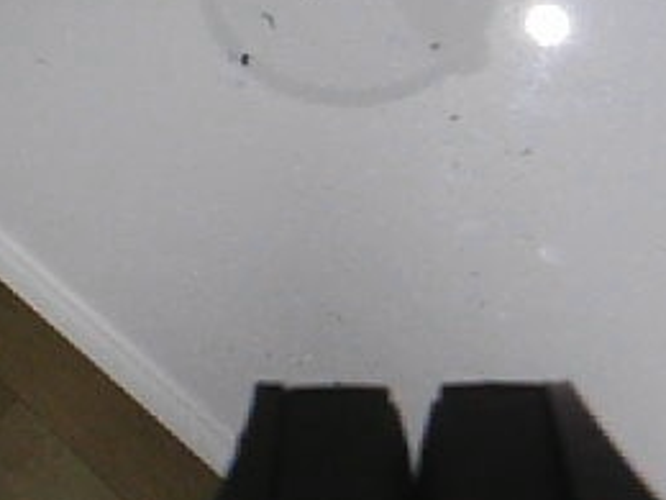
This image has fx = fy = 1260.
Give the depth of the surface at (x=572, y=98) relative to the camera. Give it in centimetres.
About 37.7 cm.
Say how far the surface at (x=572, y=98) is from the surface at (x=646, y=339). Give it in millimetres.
About 77 mm.
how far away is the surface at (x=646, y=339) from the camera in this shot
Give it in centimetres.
About 34.9 cm.
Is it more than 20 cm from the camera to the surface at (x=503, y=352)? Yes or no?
Yes.
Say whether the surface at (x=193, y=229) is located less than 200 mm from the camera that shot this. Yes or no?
No.
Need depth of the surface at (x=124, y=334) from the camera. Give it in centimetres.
About 34.7 cm.
